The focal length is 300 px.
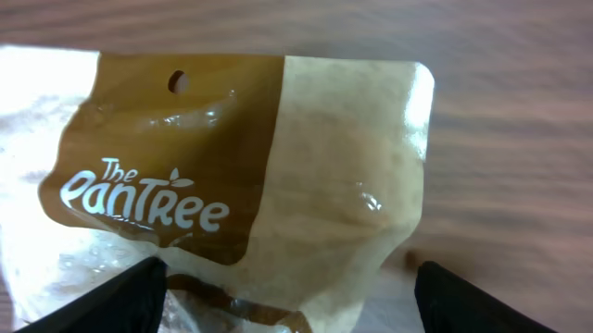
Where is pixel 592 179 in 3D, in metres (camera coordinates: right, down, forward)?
(0.095, 0.005, 0.095)

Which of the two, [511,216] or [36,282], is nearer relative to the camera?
[511,216]

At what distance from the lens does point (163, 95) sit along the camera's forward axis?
108mm

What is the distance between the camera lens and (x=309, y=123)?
102 mm

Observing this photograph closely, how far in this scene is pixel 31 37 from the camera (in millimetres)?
110

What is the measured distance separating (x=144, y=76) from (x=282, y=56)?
51mm

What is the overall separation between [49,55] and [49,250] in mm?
75

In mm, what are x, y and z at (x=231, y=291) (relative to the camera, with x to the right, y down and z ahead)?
(-22, 44, 105)

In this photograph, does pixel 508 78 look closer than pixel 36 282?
Yes

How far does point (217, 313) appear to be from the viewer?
0.11 metres

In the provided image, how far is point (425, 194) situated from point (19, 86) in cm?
15.4

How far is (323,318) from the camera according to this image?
107 millimetres

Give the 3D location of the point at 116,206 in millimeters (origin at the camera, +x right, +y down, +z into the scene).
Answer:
(-66, 15, 111)

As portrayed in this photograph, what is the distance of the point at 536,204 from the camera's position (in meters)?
0.10

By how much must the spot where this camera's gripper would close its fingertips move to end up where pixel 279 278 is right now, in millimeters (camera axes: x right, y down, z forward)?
(-5, 4, 8)

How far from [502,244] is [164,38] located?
0.448 feet

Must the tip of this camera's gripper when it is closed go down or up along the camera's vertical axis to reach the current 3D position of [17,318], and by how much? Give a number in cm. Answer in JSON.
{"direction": "down", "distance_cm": 3.0}

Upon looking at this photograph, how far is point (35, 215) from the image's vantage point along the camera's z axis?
0.387ft

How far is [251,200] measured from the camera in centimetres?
10.6

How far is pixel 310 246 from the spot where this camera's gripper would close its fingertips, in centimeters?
1.2

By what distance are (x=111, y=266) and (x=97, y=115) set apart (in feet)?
0.19

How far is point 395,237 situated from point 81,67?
129 mm

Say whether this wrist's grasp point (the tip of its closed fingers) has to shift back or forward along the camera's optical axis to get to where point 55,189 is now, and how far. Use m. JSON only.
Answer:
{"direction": "forward", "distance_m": 0.021}

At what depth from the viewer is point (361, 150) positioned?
10.0 centimetres
